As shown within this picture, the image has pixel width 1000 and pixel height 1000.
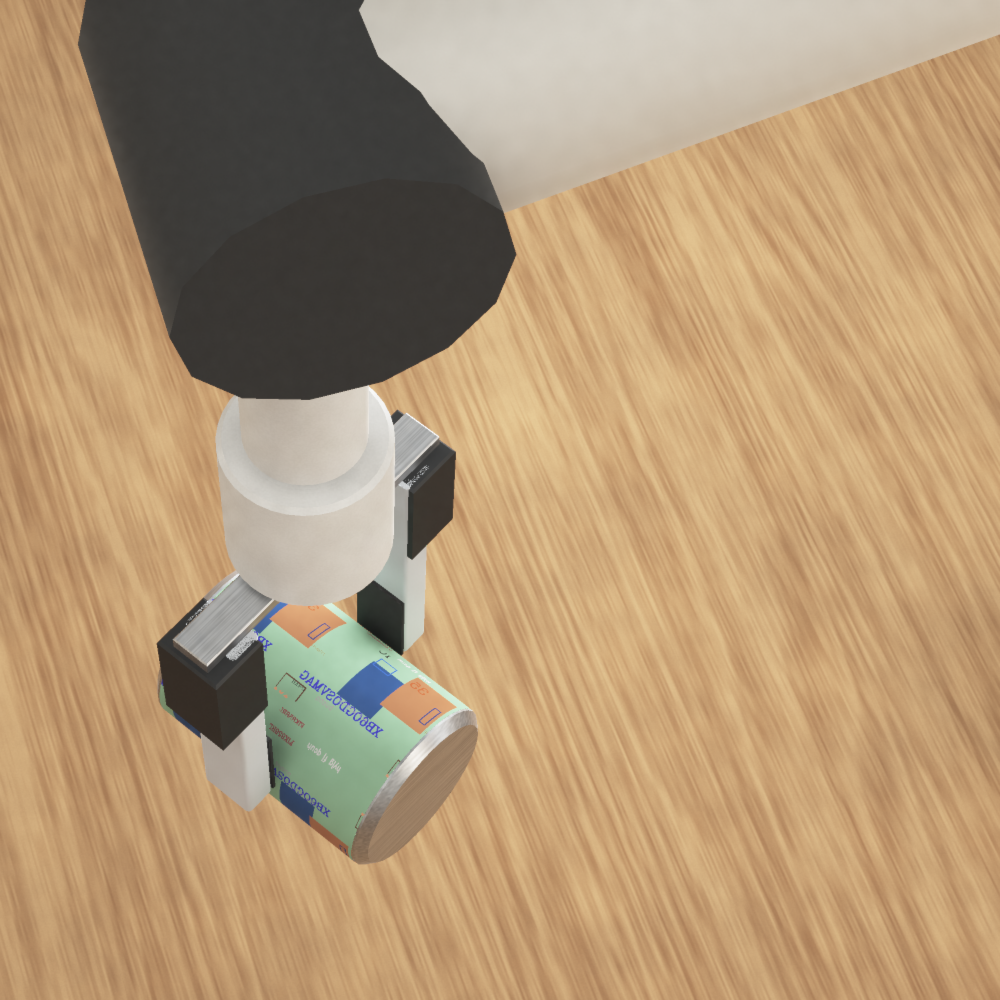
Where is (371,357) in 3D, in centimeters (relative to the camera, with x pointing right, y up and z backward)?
(-3.6, 4.0, -70.3)

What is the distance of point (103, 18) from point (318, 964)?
2.185 ft

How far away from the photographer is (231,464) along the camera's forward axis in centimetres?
81.7

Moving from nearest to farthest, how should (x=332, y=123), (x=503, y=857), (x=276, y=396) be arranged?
1. (x=332, y=123)
2. (x=276, y=396)
3. (x=503, y=857)

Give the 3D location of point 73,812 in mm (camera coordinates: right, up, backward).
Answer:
(-217, -159, -1283)

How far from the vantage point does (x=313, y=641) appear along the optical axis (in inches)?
38.23

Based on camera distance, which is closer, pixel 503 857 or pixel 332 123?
pixel 332 123

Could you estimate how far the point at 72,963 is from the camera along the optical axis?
1243 millimetres

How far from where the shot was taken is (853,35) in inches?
26.48

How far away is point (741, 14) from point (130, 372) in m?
0.803

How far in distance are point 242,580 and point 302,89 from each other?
0.260 meters

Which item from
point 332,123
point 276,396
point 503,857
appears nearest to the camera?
point 332,123

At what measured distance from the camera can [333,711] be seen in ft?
3.137

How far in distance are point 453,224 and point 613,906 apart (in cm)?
67.1

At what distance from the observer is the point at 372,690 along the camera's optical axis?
0.961 meters

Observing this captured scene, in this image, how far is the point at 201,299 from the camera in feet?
2.144

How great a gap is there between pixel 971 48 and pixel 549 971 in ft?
2.150

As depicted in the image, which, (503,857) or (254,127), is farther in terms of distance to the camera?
(503,857)

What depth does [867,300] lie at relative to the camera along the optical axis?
4.792ft

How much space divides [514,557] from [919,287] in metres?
0.299

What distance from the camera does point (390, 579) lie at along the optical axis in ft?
3.152

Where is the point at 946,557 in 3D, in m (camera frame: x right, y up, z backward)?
(0.243, -0.031, -1.377)
